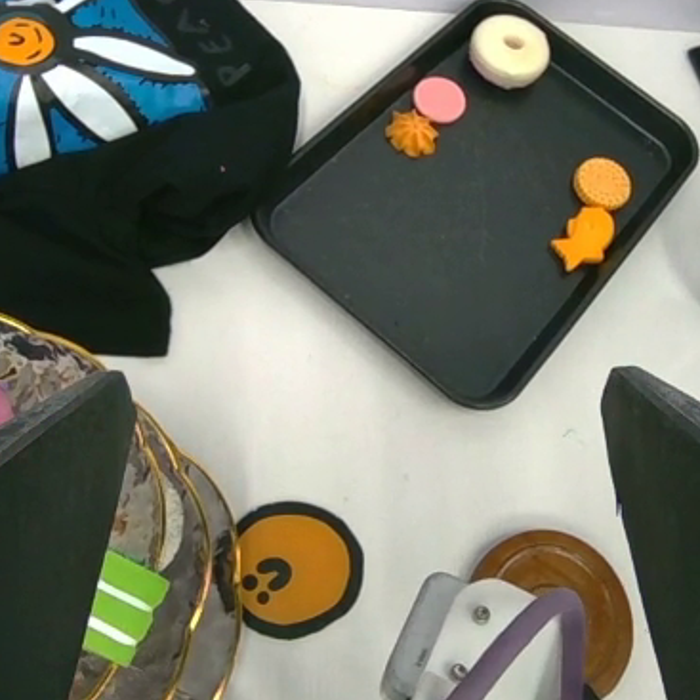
**Question:** A puck slides from the small round orange toy pastry at [603, 184] horizontally toward the left border of the image. Will it go over the image's central vertical line?
**Answer:** yes

**Question:** If the image is covered over from the bottom upward, is the blue-white flower at [23, 75] hidden before the orange fish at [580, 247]?
**Answer:** no

**Question:** Is less or more of the orange fish found on the photo's left half than on its right half?
**Answer:** less

**Question:** If the blue-white flower at [23, 75] were moved slightly rightward in the frame, would it get farther from the orange fish in the image?
**Answer:** no

**Question:** After rotating the photo 90 degrees clockwise, is the small round orange toy pastry at [603, 184] higher or lower than the blue-white flower at [23, 75]?
**Answer:** lower

